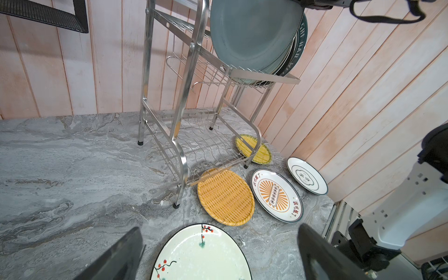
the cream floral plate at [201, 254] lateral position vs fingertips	36 mm left.
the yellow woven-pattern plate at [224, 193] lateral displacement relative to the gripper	21 mm right.
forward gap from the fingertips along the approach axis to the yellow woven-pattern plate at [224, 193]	299 mm.
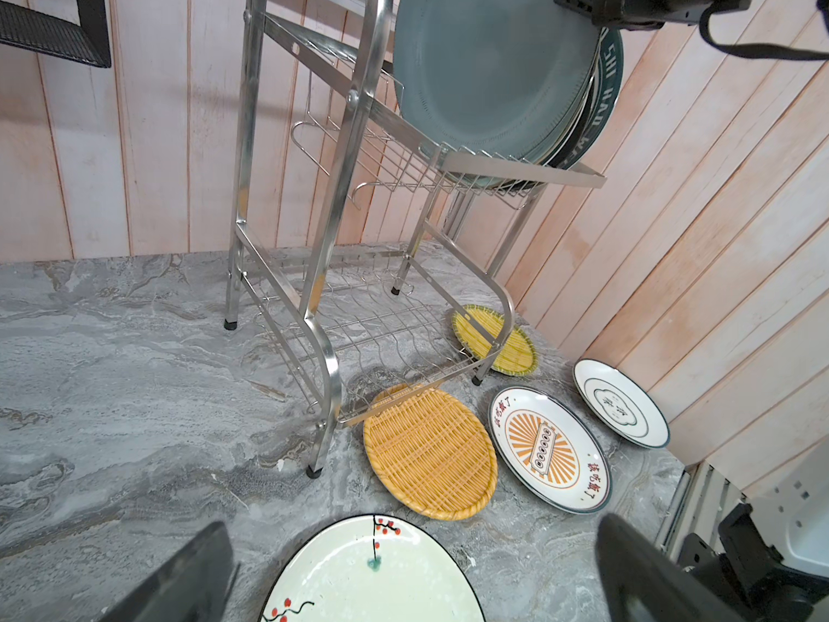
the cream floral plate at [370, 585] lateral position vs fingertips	36 mm left.
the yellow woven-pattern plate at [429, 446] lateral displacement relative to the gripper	25 mm right.
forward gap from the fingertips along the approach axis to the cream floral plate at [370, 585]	142 mm.
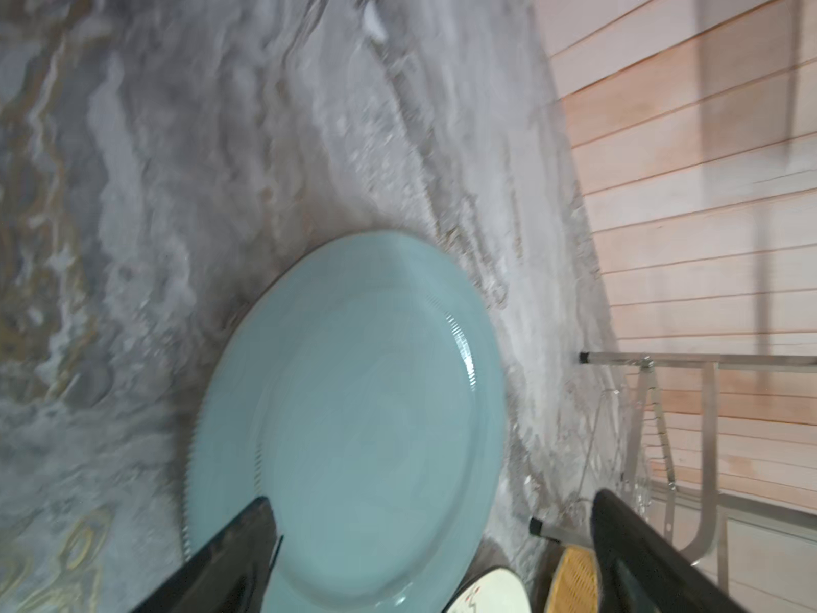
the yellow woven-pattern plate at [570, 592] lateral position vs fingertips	169 mm right.
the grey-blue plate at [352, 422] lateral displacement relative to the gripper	44 mm left.
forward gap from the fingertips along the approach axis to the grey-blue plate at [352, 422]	90 mm.
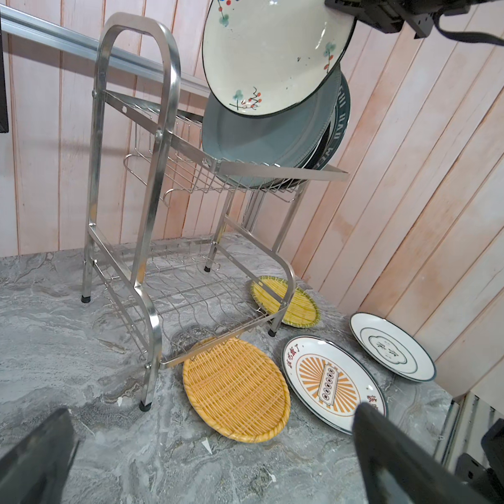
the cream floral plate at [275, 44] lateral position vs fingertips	87 mm right.
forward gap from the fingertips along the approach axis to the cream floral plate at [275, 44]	379 mm.
